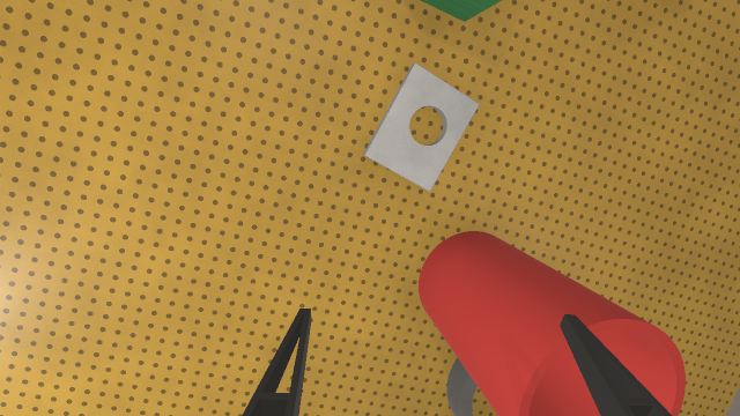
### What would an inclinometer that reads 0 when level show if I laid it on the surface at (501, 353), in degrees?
90°.

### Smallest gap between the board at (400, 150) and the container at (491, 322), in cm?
4.1 cm.

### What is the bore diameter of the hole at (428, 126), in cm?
2.7 cm.

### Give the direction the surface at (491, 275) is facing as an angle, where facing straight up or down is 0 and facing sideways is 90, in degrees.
90°.

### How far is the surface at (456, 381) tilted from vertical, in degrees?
0°.

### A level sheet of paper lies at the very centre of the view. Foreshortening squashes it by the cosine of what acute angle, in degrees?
16°.

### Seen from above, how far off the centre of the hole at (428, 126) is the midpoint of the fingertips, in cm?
7.3 cm.

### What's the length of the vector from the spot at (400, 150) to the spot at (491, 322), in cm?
12.7 cm.

